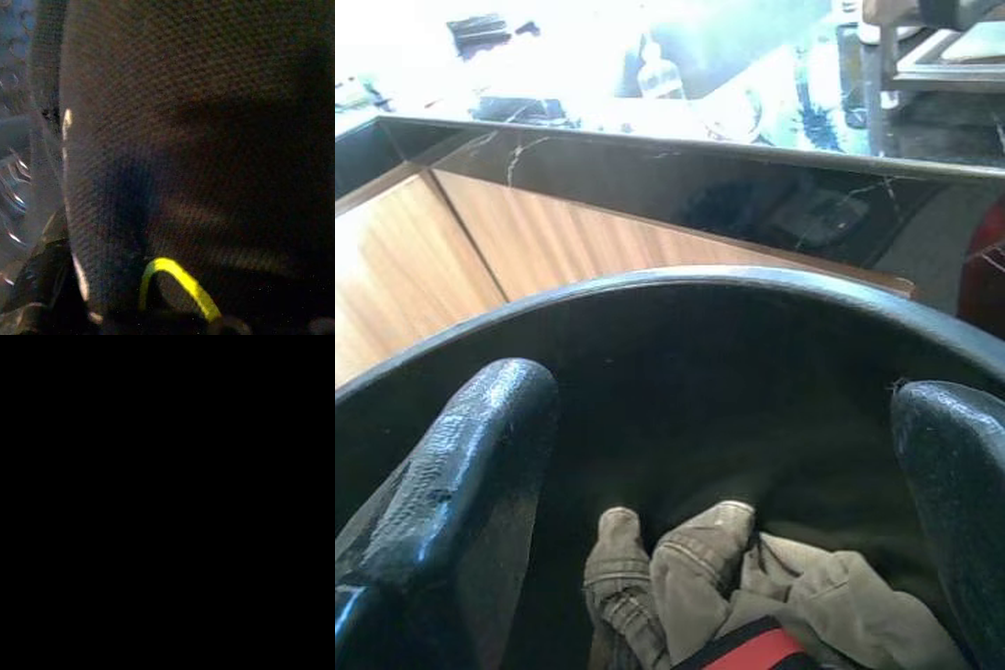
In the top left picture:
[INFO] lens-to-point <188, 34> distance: 2.0 in
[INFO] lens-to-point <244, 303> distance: 2.3 in
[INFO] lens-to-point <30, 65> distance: 2.8 in
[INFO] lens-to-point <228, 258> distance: 2.2 in
